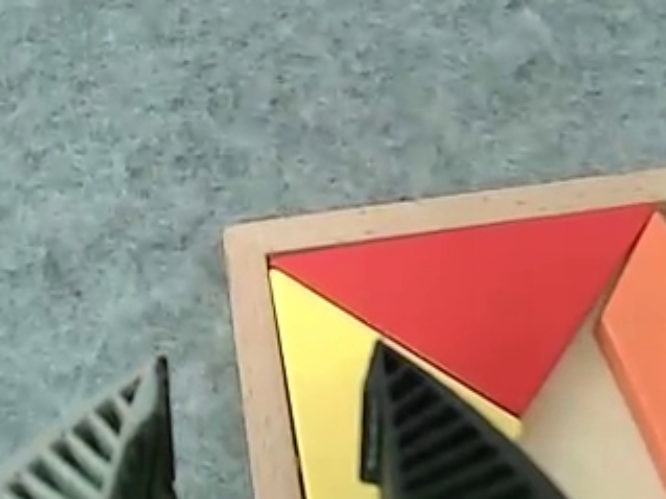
Q1. Tell me the distance between the camera and the point at [372, 170]. Round it.
A1. The camera is 25 centimeters from the point at [372, 170].

Q2. Find the depth of the point at [612, 103]. Round it.
A2. 27 centimeters or so.

Q3. In this picture, how far from the camera is the point at [424, 34]? Round it.
A3. Approximately 28 centimeters.

Q4. camera to the point at [38, 30] longer than camera to the point at [416, 284]?
A4. Yep.

Q5. camera to the point at [452, 174] distance pls
Round it.
A5. Roughly 25 centimeters.

Q6. how about the point at [232, 34], is it farther than 20 centimeters from the camera
A6. Yep.

